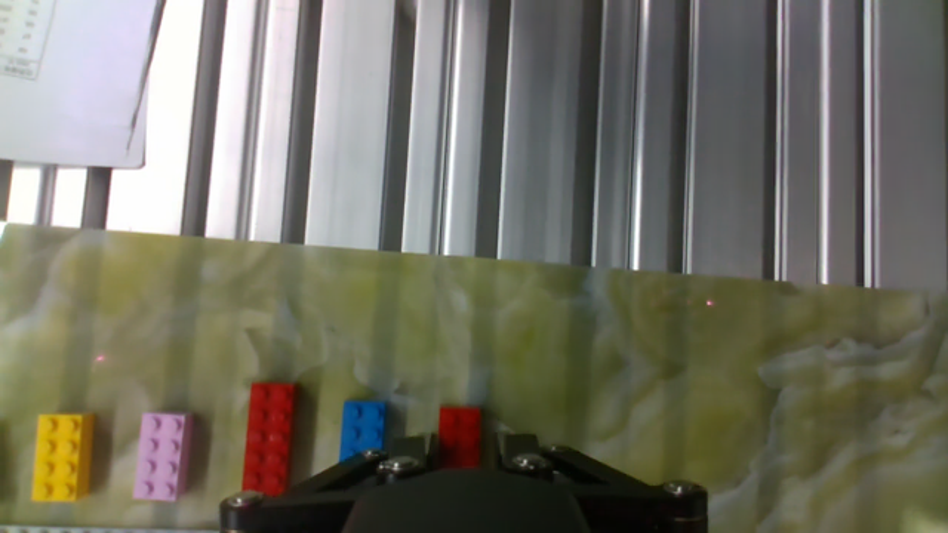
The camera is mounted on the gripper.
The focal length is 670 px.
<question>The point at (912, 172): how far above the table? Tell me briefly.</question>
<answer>Measured up from the table, the point at (912, 172) is at 0.0 cm.</answer>
